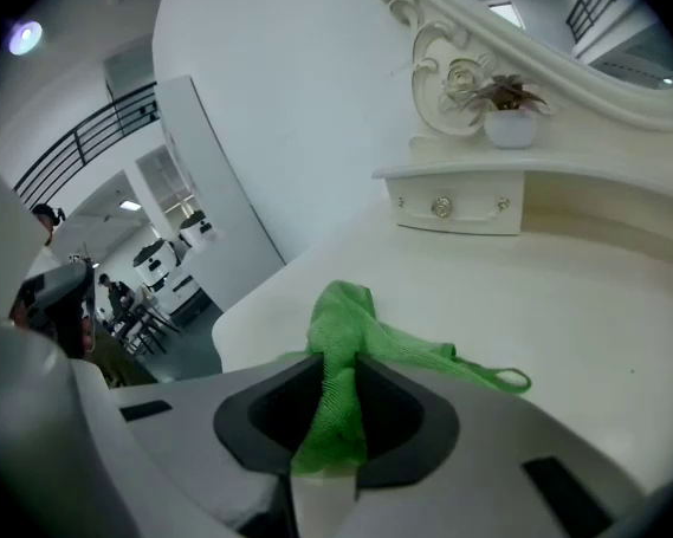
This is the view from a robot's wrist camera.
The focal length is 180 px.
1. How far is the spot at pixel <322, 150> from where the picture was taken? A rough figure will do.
approx. 17 inches
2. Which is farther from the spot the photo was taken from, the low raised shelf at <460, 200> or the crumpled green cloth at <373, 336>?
the low raised shelf
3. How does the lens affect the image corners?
They are dark and distorted
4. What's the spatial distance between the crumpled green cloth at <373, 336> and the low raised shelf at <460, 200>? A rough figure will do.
approx. 7 inches
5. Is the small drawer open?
No, the small drawer is closed.
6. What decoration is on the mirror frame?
Carved flowers and scrolls
